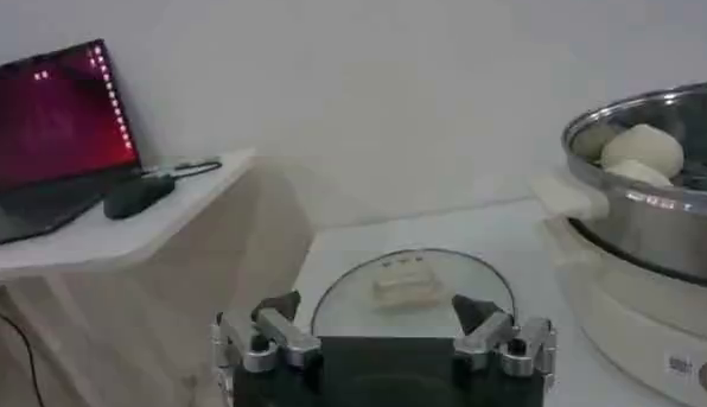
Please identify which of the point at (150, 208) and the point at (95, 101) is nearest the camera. The point at (150, 208).
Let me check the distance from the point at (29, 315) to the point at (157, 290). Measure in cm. 25.5 centimeters.
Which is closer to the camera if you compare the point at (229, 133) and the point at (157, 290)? The point at (229, 133).
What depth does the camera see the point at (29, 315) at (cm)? 85.0 centimeters.
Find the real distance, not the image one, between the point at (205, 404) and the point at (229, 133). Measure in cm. 85.8 centimeters.
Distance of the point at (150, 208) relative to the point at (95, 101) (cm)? 37.1 centimeters.
